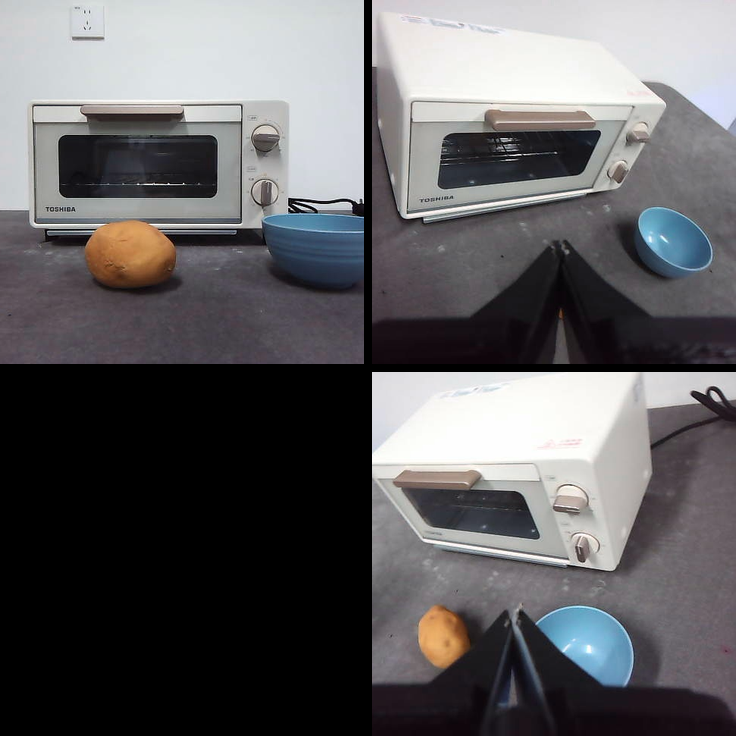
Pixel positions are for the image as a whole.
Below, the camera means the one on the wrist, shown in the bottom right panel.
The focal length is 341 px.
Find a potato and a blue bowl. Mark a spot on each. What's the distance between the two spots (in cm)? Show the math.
Potato: pixel (443, 635), depth ≈ 43.5 cm
Blue bowl: pixel (589, 643), depth ≈ 41.1 cm
Gap across the image ≈ 18.0 cm
Depth gap = 43.5 - 41.1 = 2.4 cm
Straight-line distance = sqrt(gap across the image^2 + depth gap^2) = sqrt(18.0^2 + 2.4^2) = 18.2 cm
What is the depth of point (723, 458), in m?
0.559
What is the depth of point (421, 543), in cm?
68.0
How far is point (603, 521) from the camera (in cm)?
38.4
